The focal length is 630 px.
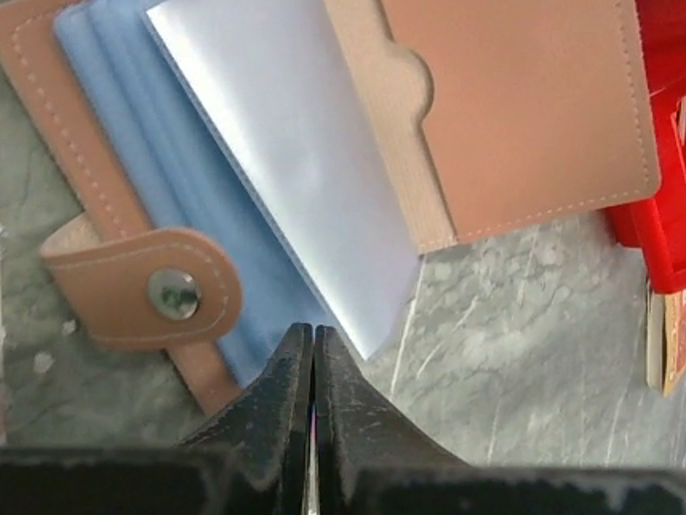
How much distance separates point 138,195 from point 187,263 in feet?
0.134

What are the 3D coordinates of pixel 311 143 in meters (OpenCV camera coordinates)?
(-0.008, -0.027, 0.150)

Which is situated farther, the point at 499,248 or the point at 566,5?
the point at 499,248

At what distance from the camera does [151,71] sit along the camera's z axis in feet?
0.415

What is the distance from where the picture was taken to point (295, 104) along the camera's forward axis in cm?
14.7

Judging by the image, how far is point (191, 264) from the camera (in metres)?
0.102

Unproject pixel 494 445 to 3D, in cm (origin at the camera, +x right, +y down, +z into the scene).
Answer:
(6.4, 8.0, 26.7)

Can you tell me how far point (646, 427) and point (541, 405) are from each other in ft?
0.533

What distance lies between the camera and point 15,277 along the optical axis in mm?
122

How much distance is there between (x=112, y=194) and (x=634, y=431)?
0.371m

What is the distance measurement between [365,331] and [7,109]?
0.091 meters

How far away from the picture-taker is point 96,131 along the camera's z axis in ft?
0.426

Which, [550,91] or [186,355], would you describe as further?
[550,91]

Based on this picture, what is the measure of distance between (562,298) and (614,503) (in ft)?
0.950

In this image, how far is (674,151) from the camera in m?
0.281

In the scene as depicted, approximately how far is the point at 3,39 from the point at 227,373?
88mm

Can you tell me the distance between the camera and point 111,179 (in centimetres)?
13.2

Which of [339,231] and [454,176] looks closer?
[339,231]

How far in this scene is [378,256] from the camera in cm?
16.4

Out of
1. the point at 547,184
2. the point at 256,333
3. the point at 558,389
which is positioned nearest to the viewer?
the point at 256,333

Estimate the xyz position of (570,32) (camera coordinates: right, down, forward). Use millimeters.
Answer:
(58, -57, 161)

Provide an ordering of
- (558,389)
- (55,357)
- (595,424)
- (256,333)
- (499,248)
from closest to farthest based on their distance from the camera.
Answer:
(55,357), (256,333), (499,248), (558,389), (595,424)

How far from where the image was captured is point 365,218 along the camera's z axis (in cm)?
16.3
